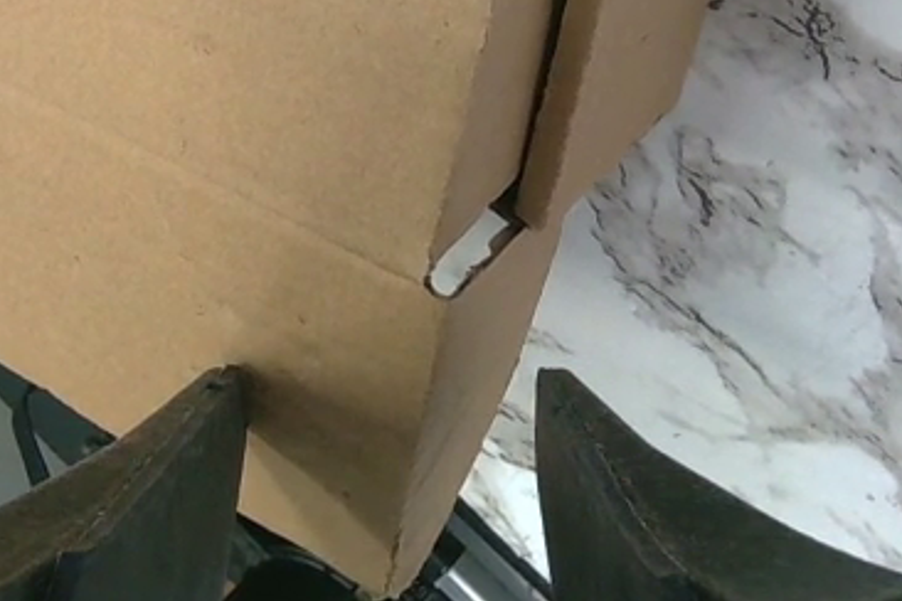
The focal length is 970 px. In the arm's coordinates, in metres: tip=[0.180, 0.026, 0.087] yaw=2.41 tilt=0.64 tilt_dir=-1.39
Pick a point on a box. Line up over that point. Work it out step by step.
Box: at (136, 8)
Where the gripper would land: (393, 389)
Gap right in the image ≈ -0.032 m
Gap up in the image ≈ 0.057 m
Image right, in the arm's axes = (cos(yaw), sin(yaw)) = (cos(2.41), sin(2.41)) = (-0.744, 0.668)
Image up, in the arm's axes = (-sin(yaw), cos(yaw)) = (-0.668, -0.744)
Move = gap right × image right + gap up × image up = -0.032 × (-0.744, 0.668) + 0.057 × (-0.668, -0.744) = (-0.014, -0.064) m
Goal = tip + move = (0.180, 0.026) + (-0.014, -0.064) = (0.166, -0.038) m
Length of the move = √((-0.014)² + (-0.064)²) = 0.066 m
Lined up before the move (within 0.02 m)? 0.066 ≥ 0.02, so no
